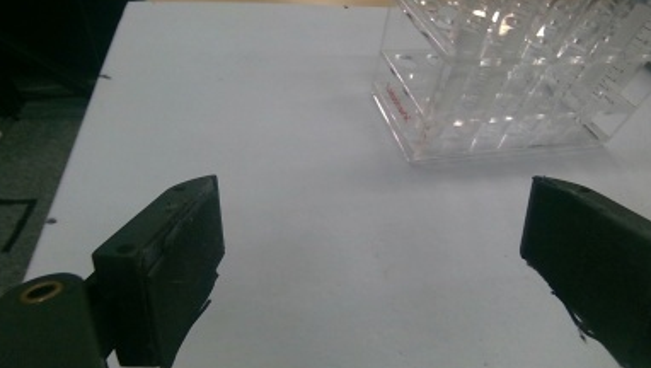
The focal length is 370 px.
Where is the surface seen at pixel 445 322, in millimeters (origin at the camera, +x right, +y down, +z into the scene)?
(53, 61, 159)

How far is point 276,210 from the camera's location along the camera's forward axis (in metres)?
0.193

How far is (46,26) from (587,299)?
145.0cm

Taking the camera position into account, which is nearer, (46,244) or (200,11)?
(46,244)

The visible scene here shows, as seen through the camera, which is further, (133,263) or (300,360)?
(300,360)

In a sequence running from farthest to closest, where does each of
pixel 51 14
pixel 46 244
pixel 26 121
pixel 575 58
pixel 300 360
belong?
pixel 26 121, pixel 51 14, pixel 575 58, pixel 46 244, pixel 300 360

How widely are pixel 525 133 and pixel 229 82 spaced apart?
0.675 feet

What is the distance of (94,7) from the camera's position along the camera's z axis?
116.0 centimetres

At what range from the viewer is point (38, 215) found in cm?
95.8

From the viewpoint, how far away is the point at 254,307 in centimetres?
15.6

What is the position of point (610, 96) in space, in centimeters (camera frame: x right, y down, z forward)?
(17.8, -5.5, 22.6)

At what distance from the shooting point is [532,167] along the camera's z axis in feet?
0.774

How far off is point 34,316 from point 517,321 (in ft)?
0.569

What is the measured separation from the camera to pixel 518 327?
0.161 m

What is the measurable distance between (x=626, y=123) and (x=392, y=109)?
0.630 feet

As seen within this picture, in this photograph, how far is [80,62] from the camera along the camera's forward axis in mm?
1235

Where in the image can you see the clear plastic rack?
(518, 79)

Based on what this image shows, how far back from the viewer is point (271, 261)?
17.2 centimetres
